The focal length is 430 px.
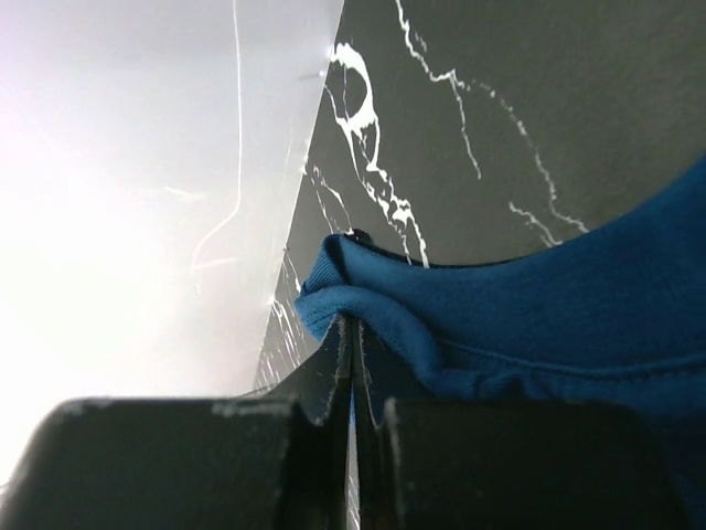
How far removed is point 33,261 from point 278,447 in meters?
0.172

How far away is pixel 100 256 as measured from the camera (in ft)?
0.574

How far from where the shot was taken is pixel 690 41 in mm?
46

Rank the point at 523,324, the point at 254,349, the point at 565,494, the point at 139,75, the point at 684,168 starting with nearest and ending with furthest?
1. the point at 565,494
2. the point at 684,168
3. the point at 523,324
4. the point at 139,75
5. the point at 254,349

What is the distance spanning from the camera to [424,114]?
0.309 feet

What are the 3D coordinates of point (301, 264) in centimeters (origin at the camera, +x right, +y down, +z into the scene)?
(-2.9, -0.3, 22.3)

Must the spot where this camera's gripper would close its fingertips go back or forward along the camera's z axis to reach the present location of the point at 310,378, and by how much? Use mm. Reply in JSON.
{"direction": "back", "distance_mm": 57}

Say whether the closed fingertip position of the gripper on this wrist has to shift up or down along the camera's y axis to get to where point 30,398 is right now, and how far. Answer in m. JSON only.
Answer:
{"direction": "down", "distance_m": 0.069}

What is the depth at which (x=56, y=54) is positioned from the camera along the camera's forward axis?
0.095 m

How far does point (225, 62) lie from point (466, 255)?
8.2 centimetres

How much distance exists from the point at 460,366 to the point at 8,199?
13.8 cm

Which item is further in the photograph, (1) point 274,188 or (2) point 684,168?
(1) point 274,188

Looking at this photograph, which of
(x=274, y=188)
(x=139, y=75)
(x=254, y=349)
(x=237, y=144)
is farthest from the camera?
(x=254, y=349)

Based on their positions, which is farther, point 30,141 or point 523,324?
point 30,141

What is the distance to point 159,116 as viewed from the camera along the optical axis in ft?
0.404

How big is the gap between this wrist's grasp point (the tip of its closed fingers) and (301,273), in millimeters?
86

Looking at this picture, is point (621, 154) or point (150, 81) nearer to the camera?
point (621, 154)

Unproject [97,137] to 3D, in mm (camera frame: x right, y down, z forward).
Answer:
(-73, -37, 120)

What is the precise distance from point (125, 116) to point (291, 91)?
0.049 metres

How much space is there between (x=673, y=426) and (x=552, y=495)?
0.147 ft

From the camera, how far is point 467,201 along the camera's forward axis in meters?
0.088

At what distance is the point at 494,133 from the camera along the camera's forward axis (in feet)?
0.250

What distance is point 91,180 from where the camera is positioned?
0.441ft

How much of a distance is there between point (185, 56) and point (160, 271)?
12.6 centimetres

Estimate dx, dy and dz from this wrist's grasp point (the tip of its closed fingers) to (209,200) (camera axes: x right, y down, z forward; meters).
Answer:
(-0.057, -0.047, 0.023)

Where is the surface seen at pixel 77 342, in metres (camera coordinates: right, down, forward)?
(-0.160, 0.042, 0.244)

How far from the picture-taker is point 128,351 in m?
0.294
